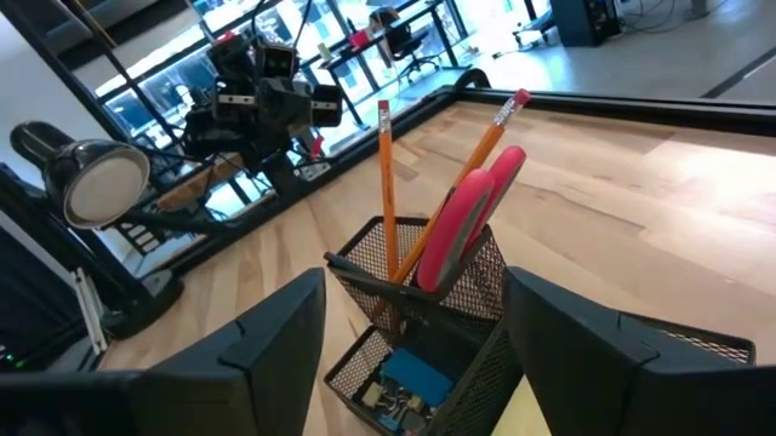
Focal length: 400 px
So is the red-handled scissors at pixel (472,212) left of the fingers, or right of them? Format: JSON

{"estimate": "right"}

